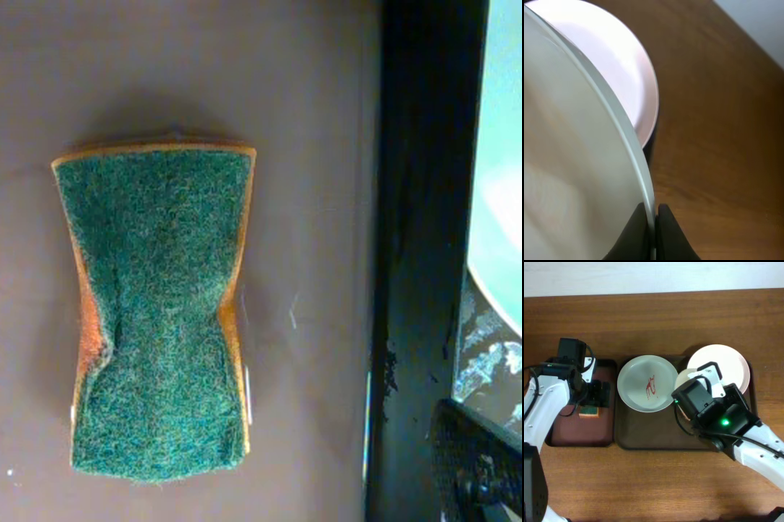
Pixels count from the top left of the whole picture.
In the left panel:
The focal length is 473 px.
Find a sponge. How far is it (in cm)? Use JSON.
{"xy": [157, 314], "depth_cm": 12.7}
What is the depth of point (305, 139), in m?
0.144
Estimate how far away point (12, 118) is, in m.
0.138
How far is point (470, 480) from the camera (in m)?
0.082
